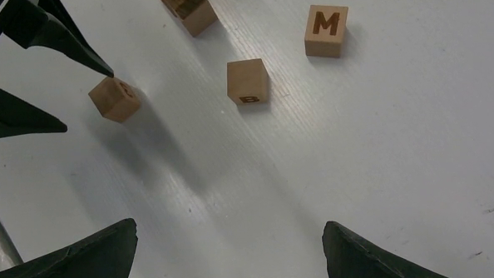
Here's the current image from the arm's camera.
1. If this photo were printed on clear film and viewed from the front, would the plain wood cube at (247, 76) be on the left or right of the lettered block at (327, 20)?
left
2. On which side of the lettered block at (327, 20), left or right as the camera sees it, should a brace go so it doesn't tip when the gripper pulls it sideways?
left
